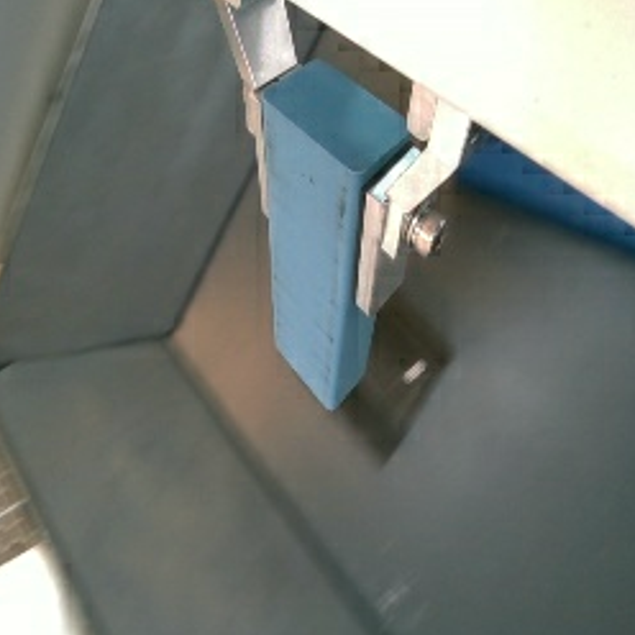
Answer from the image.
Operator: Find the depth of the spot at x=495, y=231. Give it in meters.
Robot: 0.401 m.
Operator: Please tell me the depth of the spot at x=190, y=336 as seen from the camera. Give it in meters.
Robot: 0.543 m.
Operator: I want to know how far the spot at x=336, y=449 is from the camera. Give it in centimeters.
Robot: 45.9 cm.
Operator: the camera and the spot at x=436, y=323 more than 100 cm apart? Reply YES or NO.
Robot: NO.
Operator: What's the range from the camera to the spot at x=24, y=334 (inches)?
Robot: 19.7 in.
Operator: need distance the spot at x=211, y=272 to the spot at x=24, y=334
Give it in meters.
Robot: 0.244 m.
